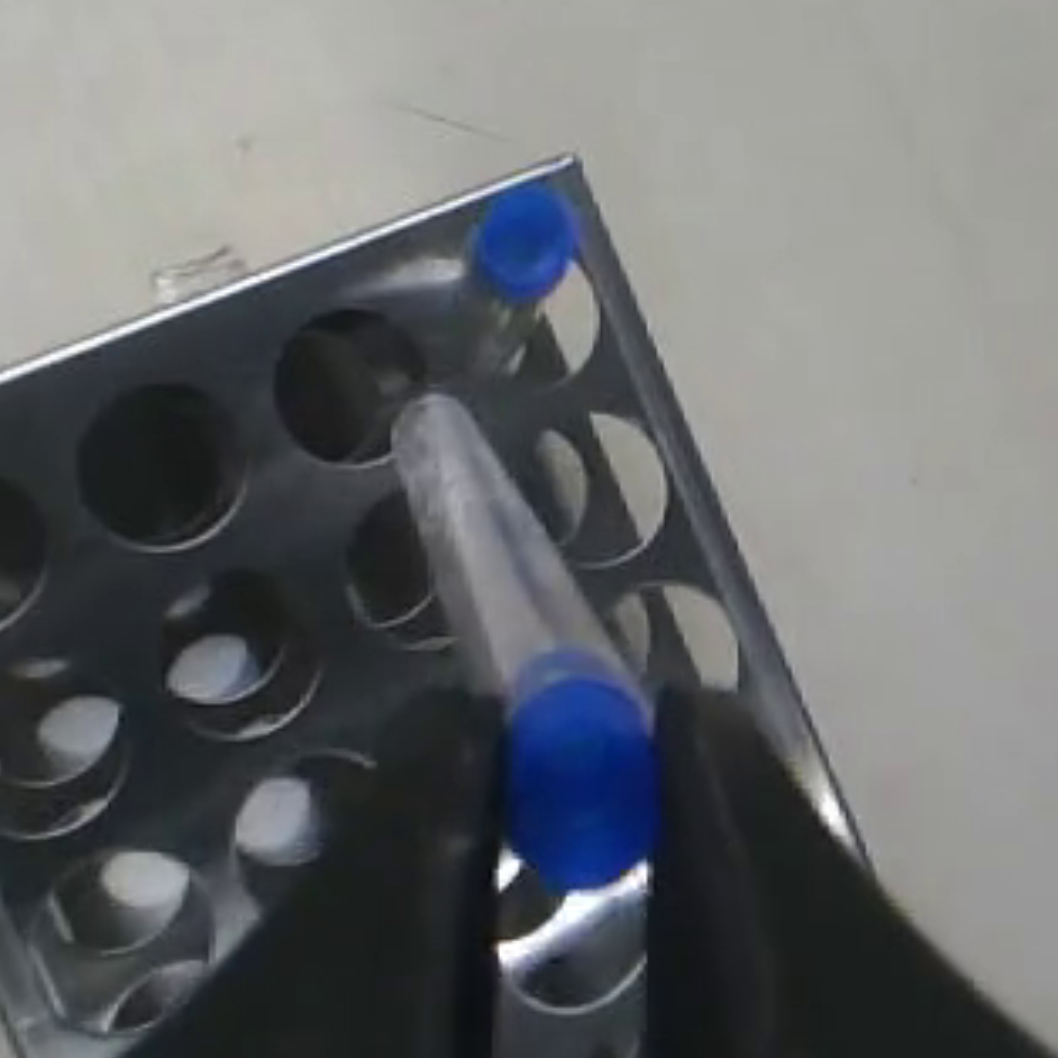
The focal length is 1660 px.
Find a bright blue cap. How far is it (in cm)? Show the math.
Location: (530, 227)
Edges: (488, 205), (562, 279)
Apparent size = √((562 − 488)² + (279 − 205)²) = 105 px
True size ≈ 1.2 cm
Depth = focal length × true size / apparent size = 1660 × 1.2 / 105 = 19.0 cm
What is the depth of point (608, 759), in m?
0.12
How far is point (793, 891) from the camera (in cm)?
8.9
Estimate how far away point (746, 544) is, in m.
0.32
